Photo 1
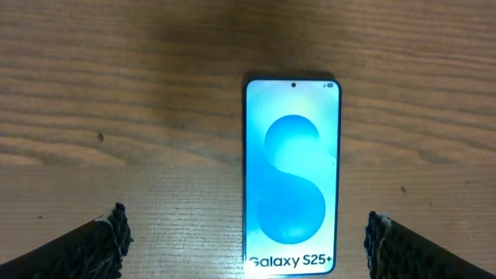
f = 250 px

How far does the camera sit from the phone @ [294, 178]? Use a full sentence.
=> The camera sees the phone @ [294, 178] at a depth of 195 mm.
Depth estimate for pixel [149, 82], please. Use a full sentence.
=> Along the camera's viewing axis, pixel [149, 82] is 188 mm out.
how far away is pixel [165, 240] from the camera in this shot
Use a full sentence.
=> The scene depth at pixel [165, 240] is 198 mm.
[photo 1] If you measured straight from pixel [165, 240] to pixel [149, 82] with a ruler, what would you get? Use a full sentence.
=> Pixel [165, 240] and pixel [149, 82] sit about 123 mm from each other.
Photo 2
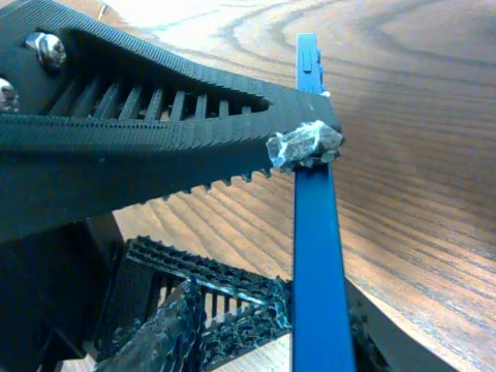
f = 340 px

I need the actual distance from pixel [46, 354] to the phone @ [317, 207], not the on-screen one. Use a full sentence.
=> The straight-line distance between pixel [46, 354] and the phone @ [317, 207] is 95 mm.
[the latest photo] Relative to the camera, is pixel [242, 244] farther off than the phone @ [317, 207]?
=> yes
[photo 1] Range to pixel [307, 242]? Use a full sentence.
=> The range from the camera to pixel [307, 242] is 201 mm.
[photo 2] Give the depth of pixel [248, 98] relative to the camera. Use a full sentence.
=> The z-distance from the camera to pixel [248, 98] is 70 mm.
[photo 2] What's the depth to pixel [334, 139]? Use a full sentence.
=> In camera coordinates, pixel [334, 139] has a depth of 64 mm.
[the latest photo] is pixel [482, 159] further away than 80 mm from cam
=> yes
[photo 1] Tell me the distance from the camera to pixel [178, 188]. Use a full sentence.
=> From the lens, pixel [178, 188] is about 196 mm away.
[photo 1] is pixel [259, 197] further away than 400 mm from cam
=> no
